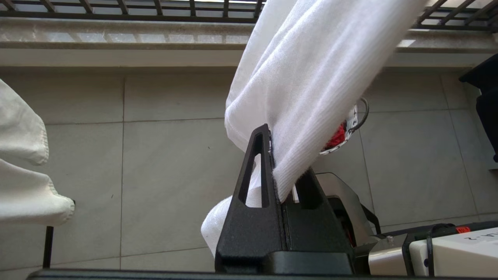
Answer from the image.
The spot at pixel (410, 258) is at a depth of 344 mm.
